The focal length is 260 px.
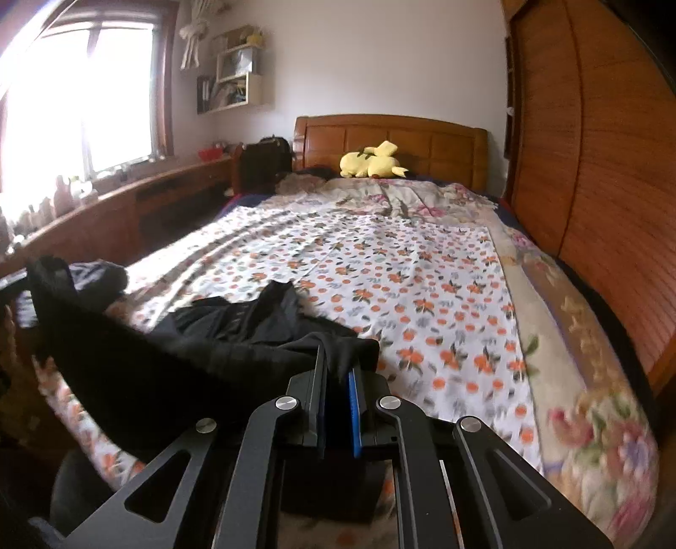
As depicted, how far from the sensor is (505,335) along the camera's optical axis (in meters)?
0.434

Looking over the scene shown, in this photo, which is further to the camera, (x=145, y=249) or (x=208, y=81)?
(x=208, y=81)

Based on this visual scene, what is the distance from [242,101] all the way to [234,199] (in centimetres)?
110.7

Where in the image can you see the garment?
(178, 363)

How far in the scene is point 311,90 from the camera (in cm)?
167.2

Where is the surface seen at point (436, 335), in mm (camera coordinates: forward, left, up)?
(467, -188, -91)

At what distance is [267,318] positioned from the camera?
50.3 cm

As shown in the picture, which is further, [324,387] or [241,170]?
[241,170]

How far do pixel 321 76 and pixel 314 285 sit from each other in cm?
195.9

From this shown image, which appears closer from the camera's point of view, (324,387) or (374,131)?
(324,387)

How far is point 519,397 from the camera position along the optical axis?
31.2 centimetres

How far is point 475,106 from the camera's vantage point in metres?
1.408

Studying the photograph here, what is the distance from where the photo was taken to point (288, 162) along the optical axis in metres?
1.882

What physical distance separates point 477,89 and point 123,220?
2.520 meters

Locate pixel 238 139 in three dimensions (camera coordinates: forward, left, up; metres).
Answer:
(2.038, 0.932, 1.394)

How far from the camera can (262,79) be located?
5.464 feet

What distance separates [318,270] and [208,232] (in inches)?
24.58

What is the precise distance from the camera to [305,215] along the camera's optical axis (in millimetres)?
1092
